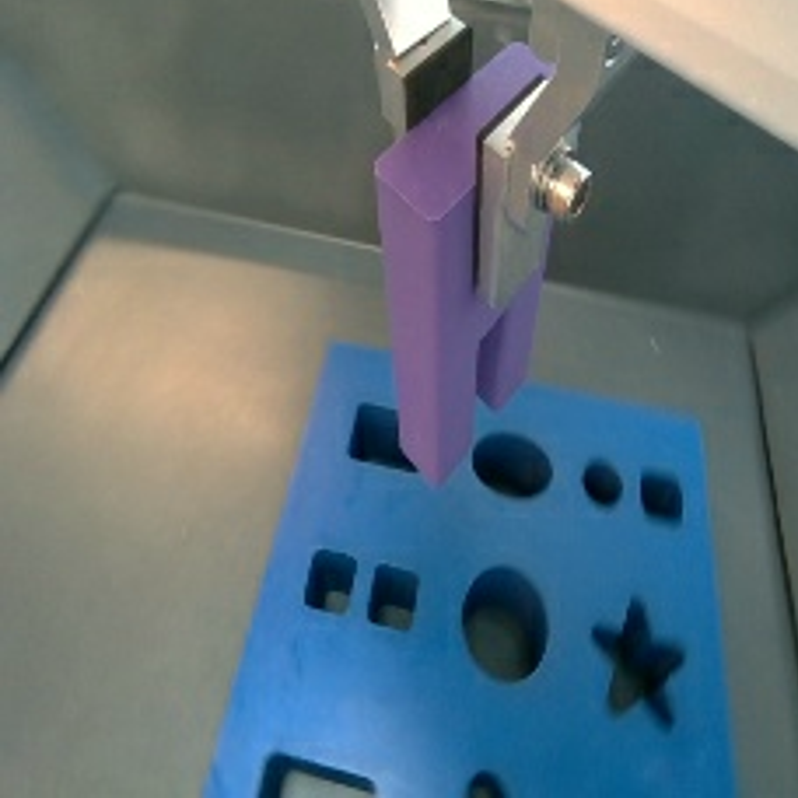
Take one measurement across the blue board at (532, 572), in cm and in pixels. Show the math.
True size ≈ 23.0 cm
Edge pixels: (267, 572), (712, 572)
Size in pixels = 712 - 267 = 445 px
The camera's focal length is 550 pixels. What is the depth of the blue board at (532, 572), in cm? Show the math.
Distance from the camera = focal length · true size / size in pixels = 550 · 23.0 / 445 = 28.4 cm
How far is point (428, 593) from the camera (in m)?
0.28
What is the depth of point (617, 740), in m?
0.25
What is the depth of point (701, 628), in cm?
27.1
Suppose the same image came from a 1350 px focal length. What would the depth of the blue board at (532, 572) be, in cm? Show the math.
Distance from the camera = focal length · true size / size in pixels = 1350 · 23.0 / 445 = 69.8 cm
